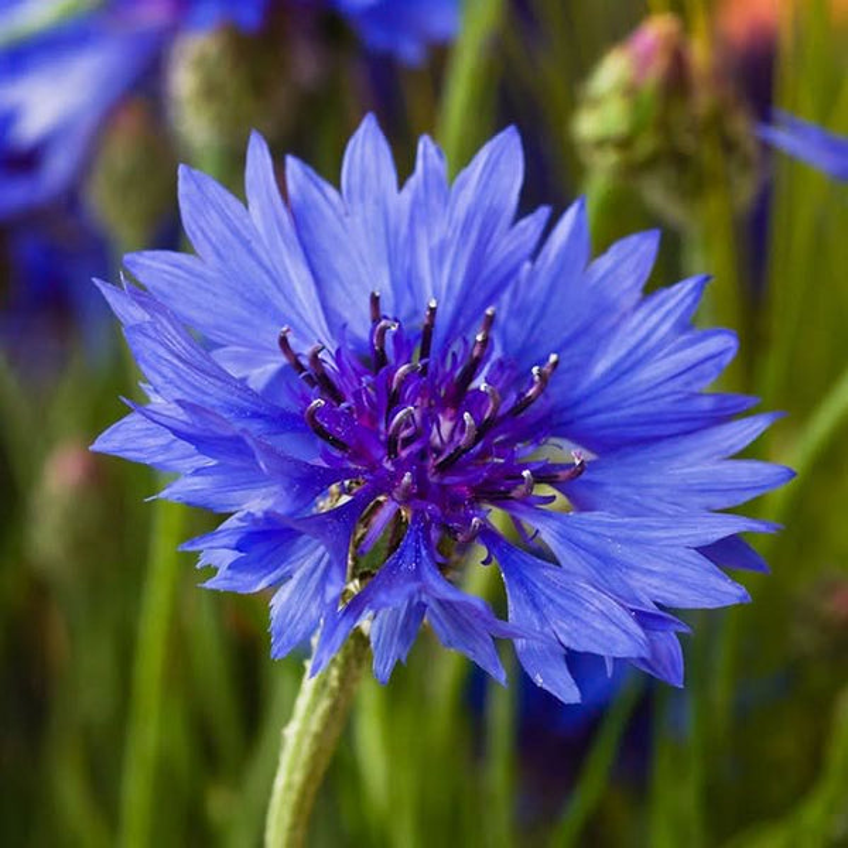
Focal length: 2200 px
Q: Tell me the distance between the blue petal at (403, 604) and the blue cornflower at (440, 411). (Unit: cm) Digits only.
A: 2.2
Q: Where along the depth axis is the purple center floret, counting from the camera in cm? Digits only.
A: 13.7
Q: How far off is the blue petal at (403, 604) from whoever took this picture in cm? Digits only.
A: 12.2
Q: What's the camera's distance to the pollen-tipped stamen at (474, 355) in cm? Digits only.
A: 13.8
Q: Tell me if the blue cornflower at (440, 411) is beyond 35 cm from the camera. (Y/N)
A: N.
